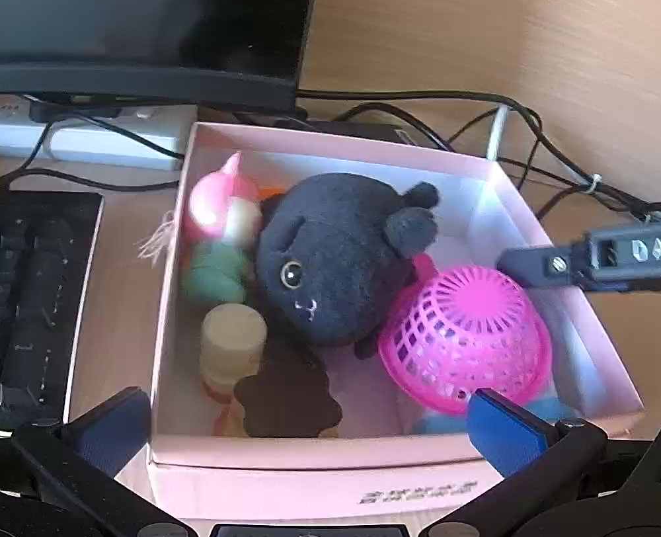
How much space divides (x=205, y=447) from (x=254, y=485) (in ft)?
0.08

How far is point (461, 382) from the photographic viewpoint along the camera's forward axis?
19.7cm

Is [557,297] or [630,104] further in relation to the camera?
[630,104]

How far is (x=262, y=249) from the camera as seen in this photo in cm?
20.2

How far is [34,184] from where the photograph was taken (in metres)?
0.29

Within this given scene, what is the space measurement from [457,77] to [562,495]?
0.38m

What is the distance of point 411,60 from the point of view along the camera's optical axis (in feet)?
1.23

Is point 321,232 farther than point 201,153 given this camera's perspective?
No

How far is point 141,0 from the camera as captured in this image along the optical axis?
0.21m

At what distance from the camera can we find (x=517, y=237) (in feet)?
0.93

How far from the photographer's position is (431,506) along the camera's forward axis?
7.28 inches

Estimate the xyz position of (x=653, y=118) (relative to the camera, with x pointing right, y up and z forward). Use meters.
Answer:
(0.333, 0.154, 0.416)

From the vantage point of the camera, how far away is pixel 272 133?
27.9 cm

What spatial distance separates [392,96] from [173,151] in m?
0.16

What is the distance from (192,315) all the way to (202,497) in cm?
8.1

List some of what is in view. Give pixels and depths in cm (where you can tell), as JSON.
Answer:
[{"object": "pink mesh basket", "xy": [465, 338]}, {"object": "white power strip", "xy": [75, 133], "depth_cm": 30.8}, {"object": "pink cardboard box", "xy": [307, 474], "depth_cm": 14.7}, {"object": "black plush", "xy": [340, 259], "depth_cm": 18.7}]

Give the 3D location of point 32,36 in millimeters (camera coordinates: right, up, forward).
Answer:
(-156, 124, 207)

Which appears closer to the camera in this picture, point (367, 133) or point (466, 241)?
point (466, 241)
